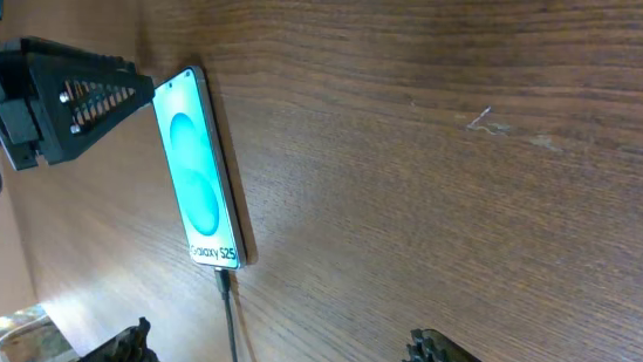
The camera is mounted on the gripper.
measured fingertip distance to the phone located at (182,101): 22.5 cm
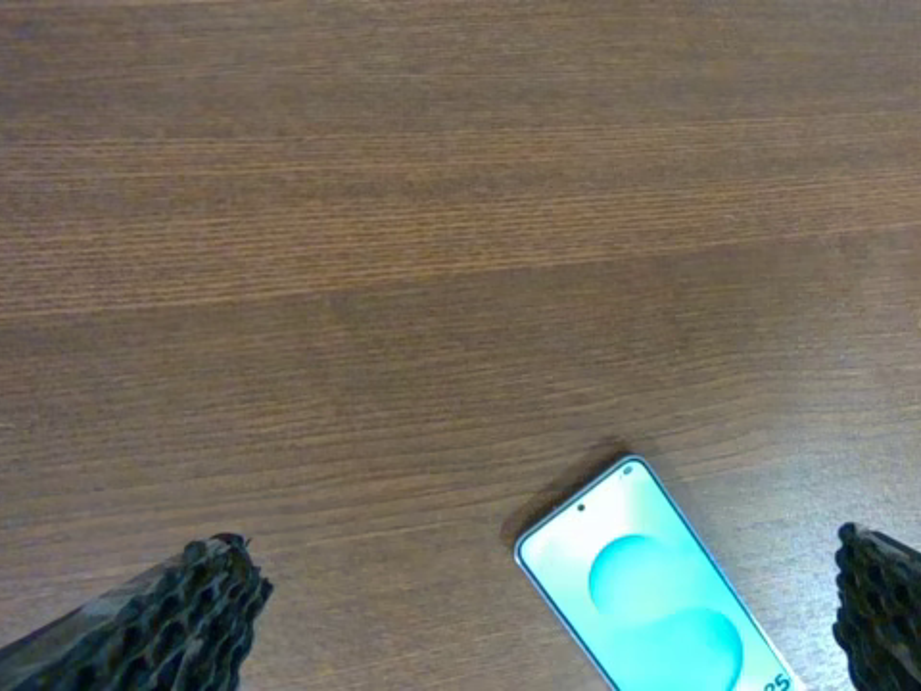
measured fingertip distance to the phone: 19.0 cm
